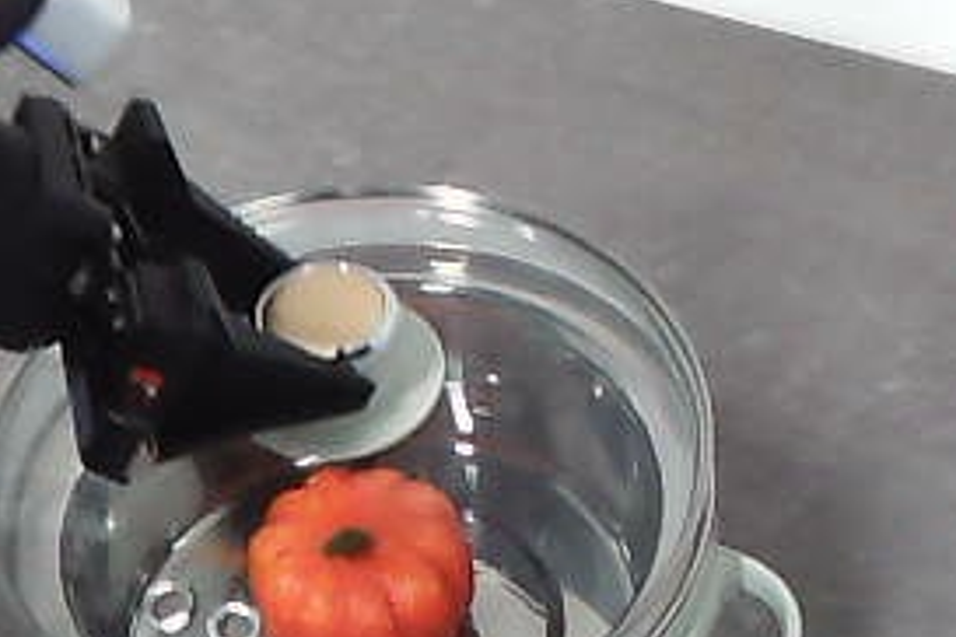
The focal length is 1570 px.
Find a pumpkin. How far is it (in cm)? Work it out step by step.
Location: (358, 575)
Edges: (261, 614), (468, 536)
Apparent size = sqrt((468 - 261)**2 + (614 - 536)**2) = 221 px
Real size ~ 7.7 cm
Distance from the camera = focal length * real size / apparent size = 1570 * 7.7 / 221 = 54.7 cm
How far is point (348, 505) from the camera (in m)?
0.55
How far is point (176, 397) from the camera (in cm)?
46.7
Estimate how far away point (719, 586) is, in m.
0.50
